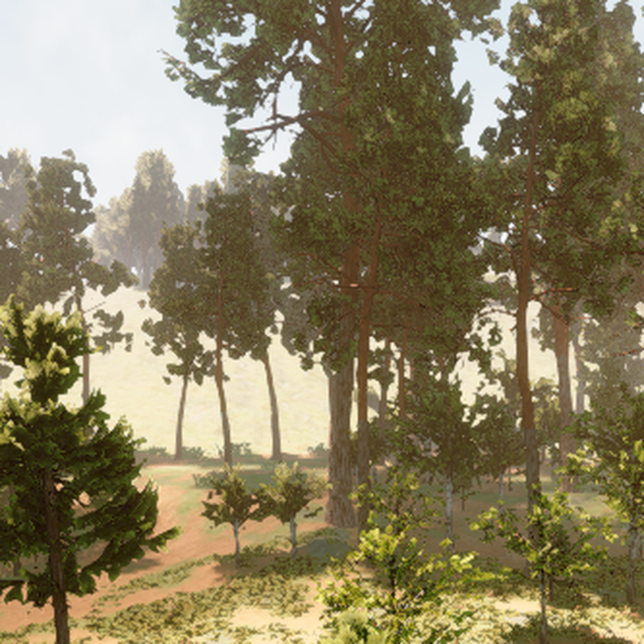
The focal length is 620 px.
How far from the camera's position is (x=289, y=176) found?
2206 inches

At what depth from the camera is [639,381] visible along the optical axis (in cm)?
7576

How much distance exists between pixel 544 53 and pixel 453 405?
18624mm

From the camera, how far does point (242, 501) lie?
33.3 meters

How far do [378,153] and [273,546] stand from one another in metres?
22.5

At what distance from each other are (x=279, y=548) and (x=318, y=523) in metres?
4.30

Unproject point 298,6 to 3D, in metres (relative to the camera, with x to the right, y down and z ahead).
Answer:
(-1.08, -18.69, 41.15)

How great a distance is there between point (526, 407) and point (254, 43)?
29.1 metres

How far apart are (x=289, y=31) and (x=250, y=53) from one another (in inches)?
103

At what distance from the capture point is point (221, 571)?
31.6 meters

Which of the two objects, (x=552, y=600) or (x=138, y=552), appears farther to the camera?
(x=552, y=600)

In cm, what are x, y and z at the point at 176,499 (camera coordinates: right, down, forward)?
(-1106, 1402, 4774)

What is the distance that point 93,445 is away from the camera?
1810cm

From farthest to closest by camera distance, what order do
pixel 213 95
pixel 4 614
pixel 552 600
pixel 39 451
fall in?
pixel 213 95
pixel 4 614
pixel 552 600
pixel 39 451

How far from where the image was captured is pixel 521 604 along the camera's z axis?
24367mm

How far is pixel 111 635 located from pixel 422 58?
32780mm

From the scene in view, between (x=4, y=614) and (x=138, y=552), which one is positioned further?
(x=4, y=614)

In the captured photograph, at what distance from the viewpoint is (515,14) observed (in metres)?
33.2

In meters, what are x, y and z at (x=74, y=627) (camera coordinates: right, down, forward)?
(-10.66, 13.35, 26.33)

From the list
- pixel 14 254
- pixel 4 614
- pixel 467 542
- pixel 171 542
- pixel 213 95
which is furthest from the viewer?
pixel 14 254

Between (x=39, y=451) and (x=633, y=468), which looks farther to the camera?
(x=633, y=468)

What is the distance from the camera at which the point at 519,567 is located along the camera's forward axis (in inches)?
1188

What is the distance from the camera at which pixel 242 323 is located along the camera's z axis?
5399cm
